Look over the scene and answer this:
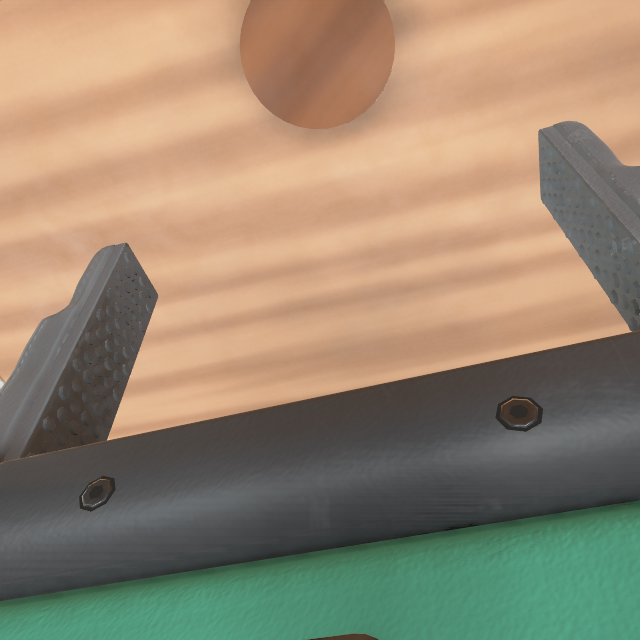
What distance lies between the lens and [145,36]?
31.0 centimetres

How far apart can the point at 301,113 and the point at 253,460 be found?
0.273 meters

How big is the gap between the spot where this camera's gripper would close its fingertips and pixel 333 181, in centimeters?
22.7

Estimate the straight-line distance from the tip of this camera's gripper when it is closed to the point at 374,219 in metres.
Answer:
0.243

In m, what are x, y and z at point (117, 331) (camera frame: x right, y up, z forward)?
(-0.051, -0.003, 0.138)

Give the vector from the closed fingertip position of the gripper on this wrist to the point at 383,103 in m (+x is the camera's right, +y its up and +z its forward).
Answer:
(0.036, 0.105, 0.185)

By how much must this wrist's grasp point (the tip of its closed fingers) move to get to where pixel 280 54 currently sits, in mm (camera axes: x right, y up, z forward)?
(-23, 110, 134)

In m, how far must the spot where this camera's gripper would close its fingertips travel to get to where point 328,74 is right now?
0.175

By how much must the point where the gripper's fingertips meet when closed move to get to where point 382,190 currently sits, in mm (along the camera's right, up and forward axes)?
(40, 60, 222)

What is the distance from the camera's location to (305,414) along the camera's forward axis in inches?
2.65

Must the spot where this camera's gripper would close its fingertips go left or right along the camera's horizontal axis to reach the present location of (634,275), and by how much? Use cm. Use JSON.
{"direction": "right", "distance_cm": 5.2}

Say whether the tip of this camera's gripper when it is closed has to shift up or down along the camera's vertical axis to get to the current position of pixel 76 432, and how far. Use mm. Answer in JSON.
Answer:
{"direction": "down", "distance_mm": 50}

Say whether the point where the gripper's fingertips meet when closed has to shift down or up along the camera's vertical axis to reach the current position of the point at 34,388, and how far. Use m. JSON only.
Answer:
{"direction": "down", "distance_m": 0.041}

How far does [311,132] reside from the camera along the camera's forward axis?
1.136 ft

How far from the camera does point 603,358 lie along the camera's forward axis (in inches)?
2.40

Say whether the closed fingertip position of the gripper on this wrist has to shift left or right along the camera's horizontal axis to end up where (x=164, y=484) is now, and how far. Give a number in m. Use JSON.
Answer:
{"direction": "left", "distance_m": 0.021}

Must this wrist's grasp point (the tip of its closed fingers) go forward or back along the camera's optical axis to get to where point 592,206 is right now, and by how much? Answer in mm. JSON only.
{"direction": "back", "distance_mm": 41}

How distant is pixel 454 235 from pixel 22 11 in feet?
0.972

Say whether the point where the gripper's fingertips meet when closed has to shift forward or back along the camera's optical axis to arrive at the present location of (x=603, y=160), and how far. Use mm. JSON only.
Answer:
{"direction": "back", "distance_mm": 35}
